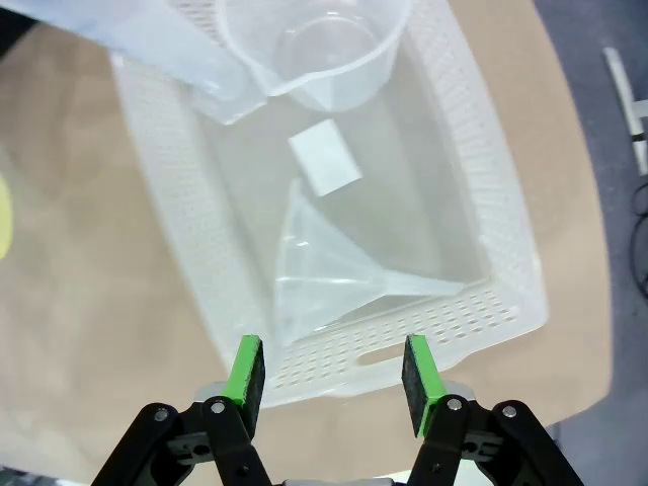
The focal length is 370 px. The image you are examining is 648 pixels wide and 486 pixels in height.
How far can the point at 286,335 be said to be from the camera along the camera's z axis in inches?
12.12

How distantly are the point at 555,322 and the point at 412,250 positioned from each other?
0.494ft

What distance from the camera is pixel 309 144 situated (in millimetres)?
272

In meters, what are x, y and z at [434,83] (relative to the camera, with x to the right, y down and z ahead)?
(0.082, -0.128, 0.253)

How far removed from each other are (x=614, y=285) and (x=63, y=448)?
1651 mm

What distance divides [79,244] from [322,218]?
0.25 m

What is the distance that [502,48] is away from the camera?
242 mm

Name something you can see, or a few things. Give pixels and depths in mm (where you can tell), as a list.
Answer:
- beaker [315, 46]
- clear funnel [324, 274]
- small white square [324, 156]: 273 mm

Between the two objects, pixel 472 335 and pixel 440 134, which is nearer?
pixel 472 335

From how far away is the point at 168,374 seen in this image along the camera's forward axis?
33.2 cm

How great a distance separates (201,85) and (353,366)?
0.21 m

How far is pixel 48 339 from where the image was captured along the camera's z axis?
1.138 ft

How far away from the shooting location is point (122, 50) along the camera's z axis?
13.2cm

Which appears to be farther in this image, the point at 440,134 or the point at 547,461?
the point at 440,134

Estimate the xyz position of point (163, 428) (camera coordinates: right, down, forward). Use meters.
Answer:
(-0.045, 0.049, 0.086)

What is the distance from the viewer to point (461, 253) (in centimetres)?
27.8

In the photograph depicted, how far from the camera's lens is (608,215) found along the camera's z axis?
1.05 meters

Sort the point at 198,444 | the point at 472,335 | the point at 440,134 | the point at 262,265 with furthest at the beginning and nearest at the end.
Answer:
the point at 262,265, the point at 440,134, the point at 472,335, the point at 198,444
